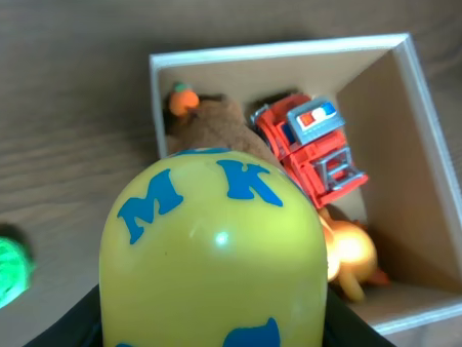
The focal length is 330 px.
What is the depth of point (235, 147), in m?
0.214
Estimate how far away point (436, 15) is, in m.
0.379
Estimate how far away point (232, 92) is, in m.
0.273
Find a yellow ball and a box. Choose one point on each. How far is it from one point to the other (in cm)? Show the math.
Yellow ball: pixel (214, 256), depth ~ 5.9 cm
Box: pixel (362, 70), depth ~ 27.8 cm
Difference in the image plane ~ 16.0 cm
Depth difference = 27.8 - 5.9 = 21.9 cm
Straight-line distance = sqrt(difference in the image plane**2 + depth difference**2) = sqrt(16.0**2 + 21.9**2) = 27.1 cm
